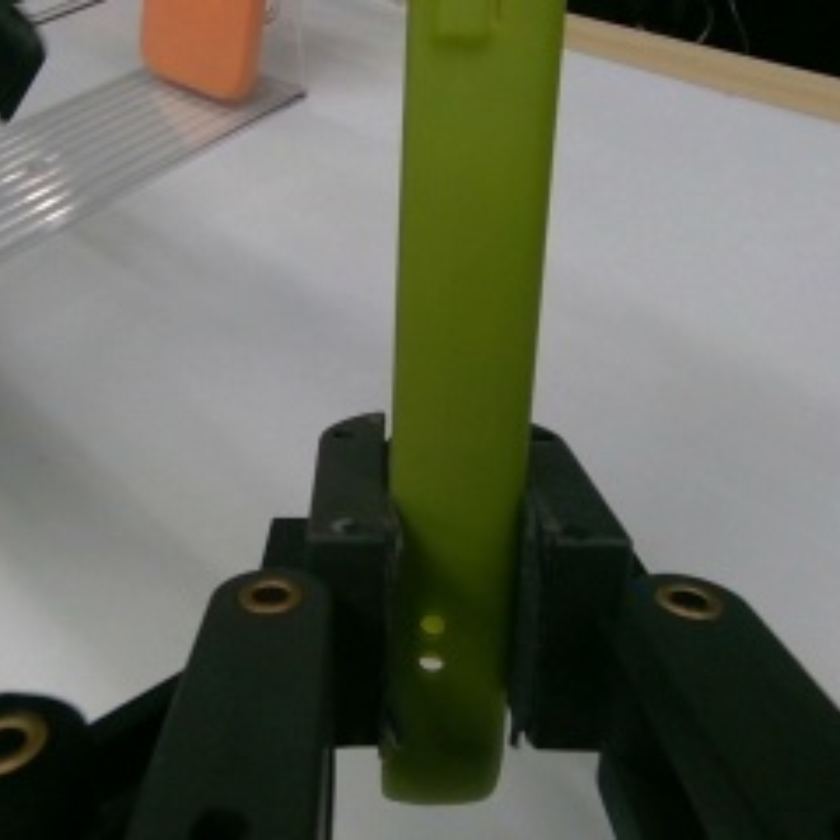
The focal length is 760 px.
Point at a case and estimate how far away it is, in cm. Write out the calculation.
Location: (463, 351)
Edge pixels: (392, 398), (528, 404)
Size in the image = sqrt((528 - 392)**2 + (404 - 398)**2) = 136 px
Physical size ~ 1.4 cm
Distance = focal length * physical size / size in the image = 760 * 1.4 / 136 = 7.8 cm
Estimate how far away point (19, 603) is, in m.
0.187
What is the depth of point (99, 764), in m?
0.060
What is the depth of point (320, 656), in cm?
6.1
